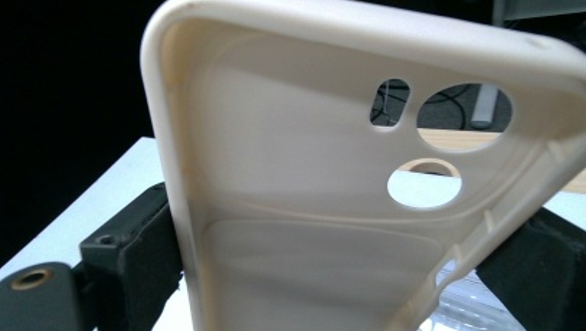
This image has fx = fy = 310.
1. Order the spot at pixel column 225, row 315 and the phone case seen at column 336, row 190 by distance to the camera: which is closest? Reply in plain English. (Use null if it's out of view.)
Depth-wise, of the spot at pixel column 225, row 315 and the phone case seen at column 336, row 190, the nearer is the phone case seen at column 336, row 190.
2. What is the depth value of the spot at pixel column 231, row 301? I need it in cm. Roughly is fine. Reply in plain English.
The picture puts the spot at pixel column 231, row 301 at a depth of 10 centimeters.
